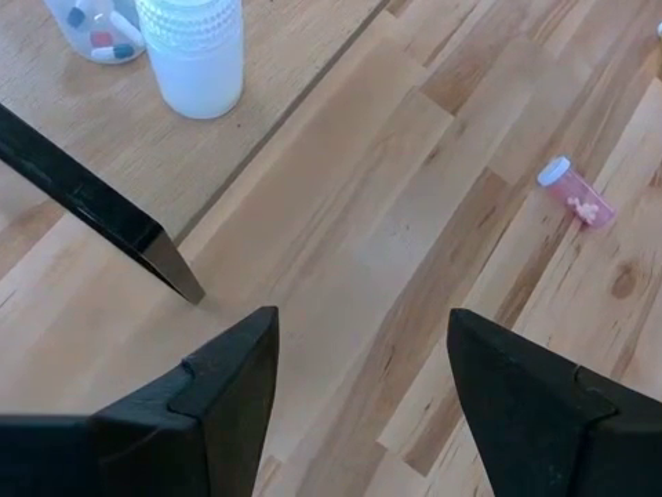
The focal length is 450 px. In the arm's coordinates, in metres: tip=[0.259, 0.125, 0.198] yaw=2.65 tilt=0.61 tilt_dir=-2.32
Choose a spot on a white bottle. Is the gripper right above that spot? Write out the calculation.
White bottle: pixel (192, 28)
Spot straight below the gripper: (294, 350)
Gap right in the picture ≈ -0.050 m
Gap up in the picture ≈ 0.089 m
Picture right, in the arm's axes = (cos(yaw), sin(yaw)) = (cos(2.65), sin(2.65)) = (-0.882, 0.472)
Picture up, in the arm's axes = (-sin(yaw), cos(yaw)) = (-0.472, -0.882)
Move = gap right × picture right + gap up × picture up = -0.050 × (-0.882, 0.472) + 0.089 × (-0.472, -0.882) = (0.002, -0.102) m
Target = tip + move = (0.259, 0.125) + (0.002, -0.102) = (0.261, 0.023) m
Distance to move = √(0.002² + (-0.102)²) = 0.102 m
Lined up (within 0.02 m)? 0.102 ≥ 0.02, so no
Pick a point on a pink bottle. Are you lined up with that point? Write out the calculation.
Pink bottle: pixel (559, 178)
Spot straight below the gripper: (294, 350)
Gap right in the picture ≈ 0.221 m
Gap up in the picture ≈ 0.141 m
Picture right, in the arm's axes = (cos(yaw), sin(yaw)) = (cos(2.65), sin(2.65)) = (-0.882, 0.472)
Picture up, in the arm's axes = (-sin(yaw), cos(yaw)) = (-0.472, -0.882)
Move = gap right × picture right + gap up × picture up = 0.221 × (-0.882, 0.472) + 0.141 × (-0.472, -0.882) = (-0.261, -0.020) m
Target = tip + move = (0.259, 0.125) + (-0.261, -0.020) = (-0.002, 0.105) m
Distance to move = √((-0.261)² + (-0.020)²) = 0.262 m
Lined up (within 0.02 m)? 0.262 ≥ 0.02, so no
